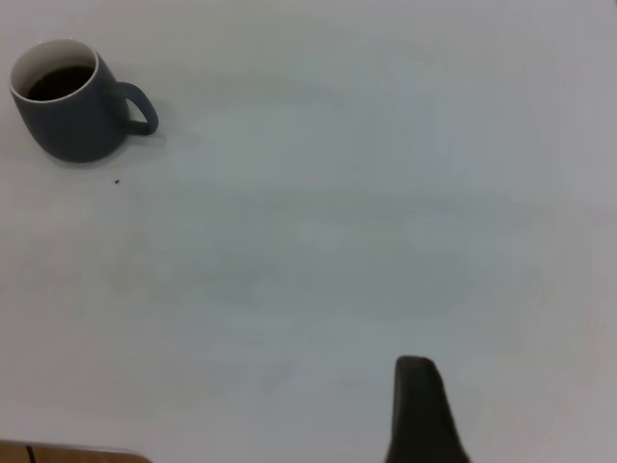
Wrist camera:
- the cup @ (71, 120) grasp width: 3.6 inches
